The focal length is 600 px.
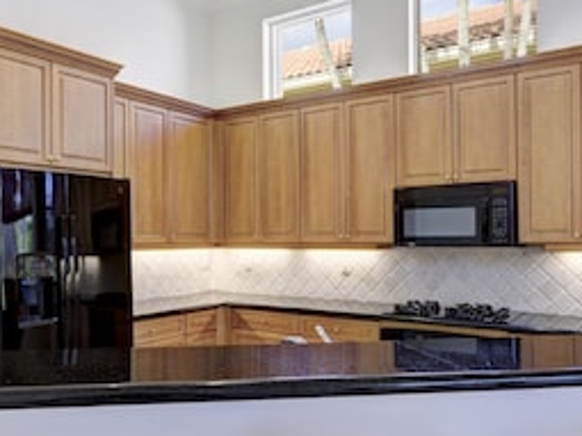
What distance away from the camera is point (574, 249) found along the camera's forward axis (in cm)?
388

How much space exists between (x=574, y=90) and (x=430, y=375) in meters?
3.14

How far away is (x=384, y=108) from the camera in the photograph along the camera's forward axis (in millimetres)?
4362

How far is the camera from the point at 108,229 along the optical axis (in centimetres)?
354

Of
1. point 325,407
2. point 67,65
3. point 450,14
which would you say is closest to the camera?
point 325,407

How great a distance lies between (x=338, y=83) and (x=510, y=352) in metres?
3.76

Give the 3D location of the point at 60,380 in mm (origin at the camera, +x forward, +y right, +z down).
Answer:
(1060, -429, 300)

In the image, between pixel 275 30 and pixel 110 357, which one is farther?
pixel 275 30

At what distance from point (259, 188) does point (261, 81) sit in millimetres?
995

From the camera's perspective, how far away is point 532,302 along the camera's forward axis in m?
4.13

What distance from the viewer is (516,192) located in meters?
3.90

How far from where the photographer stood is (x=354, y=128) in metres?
4.48

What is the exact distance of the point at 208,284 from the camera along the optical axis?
5301mm

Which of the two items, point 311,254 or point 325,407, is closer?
point 325,407

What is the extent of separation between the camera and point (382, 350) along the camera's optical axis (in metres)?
1.45

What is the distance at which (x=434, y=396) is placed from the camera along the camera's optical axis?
1.36 meters

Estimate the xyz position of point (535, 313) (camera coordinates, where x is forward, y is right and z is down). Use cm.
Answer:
(409, 152, 62)

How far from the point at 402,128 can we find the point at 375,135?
0.20m

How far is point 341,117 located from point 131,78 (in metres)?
1.67

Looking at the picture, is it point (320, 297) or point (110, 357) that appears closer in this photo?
point (110, 357)

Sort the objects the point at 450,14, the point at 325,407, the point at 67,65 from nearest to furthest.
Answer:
the point at 325,407 → the point at 67,65 → the point at 450,14

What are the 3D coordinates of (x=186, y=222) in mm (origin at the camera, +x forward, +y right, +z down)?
(4729, -862, 40)

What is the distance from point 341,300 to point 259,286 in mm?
779
